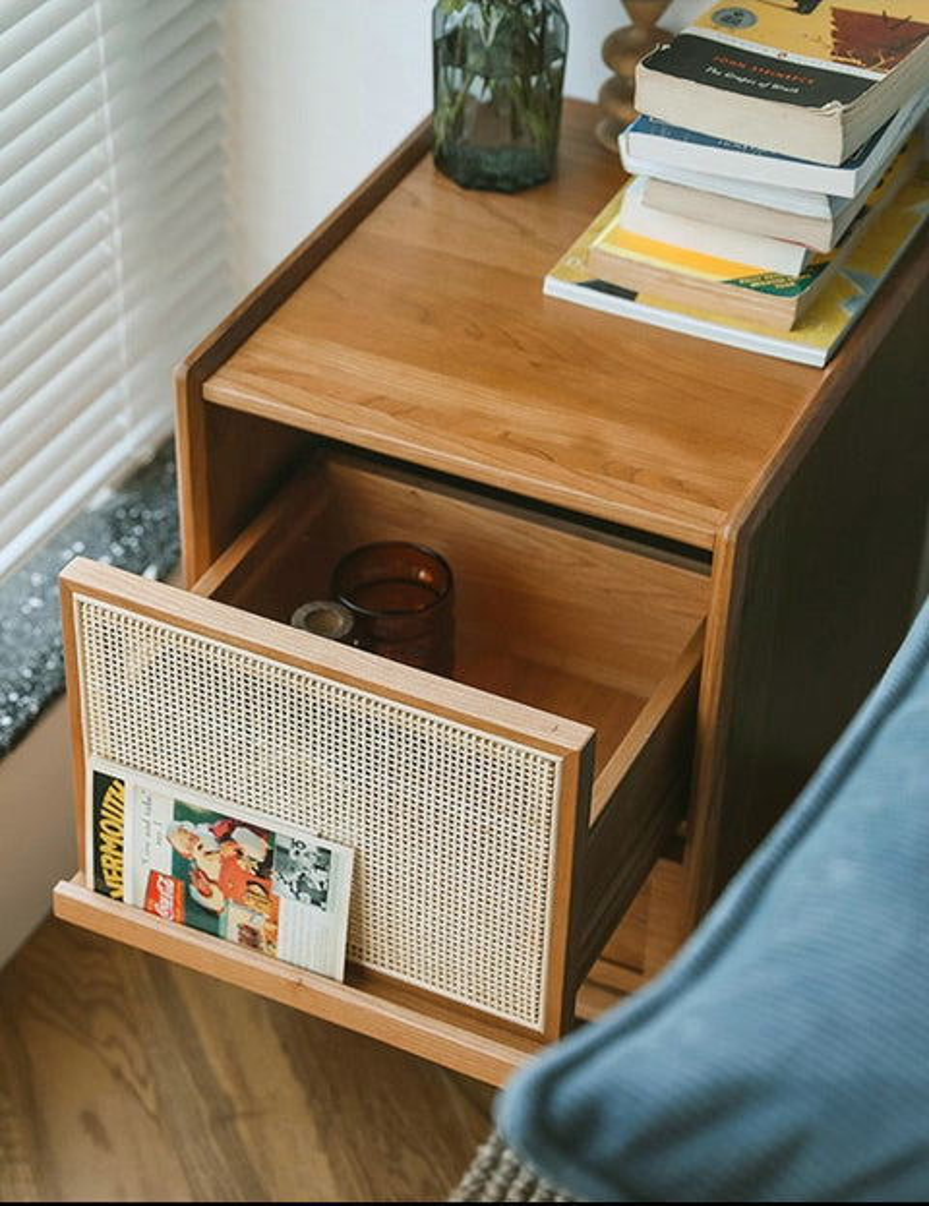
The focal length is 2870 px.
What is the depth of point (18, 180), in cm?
204.1
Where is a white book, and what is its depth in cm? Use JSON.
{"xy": [711, 235], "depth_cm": 185.8}
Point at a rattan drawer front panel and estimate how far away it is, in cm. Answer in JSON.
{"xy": [351, 790], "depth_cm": 168.6}
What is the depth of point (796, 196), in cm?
180.4
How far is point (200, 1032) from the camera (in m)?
2.131
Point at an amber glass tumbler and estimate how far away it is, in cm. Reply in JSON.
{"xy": [399, 603], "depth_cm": 193.4}
